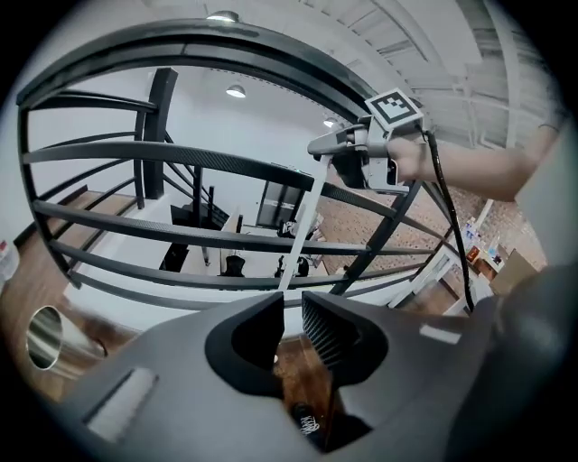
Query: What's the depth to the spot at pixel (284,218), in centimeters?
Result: 684.9 centimeters
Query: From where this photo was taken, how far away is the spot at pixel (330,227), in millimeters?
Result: 5132 millimeters
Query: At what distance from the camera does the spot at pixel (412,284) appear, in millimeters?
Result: 868 millimeters
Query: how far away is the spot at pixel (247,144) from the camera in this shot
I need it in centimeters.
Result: 428.4 centimeters
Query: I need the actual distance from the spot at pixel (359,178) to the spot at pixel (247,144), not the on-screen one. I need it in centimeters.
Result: 520.3 centimeters
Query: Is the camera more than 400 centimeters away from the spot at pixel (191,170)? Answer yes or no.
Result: No
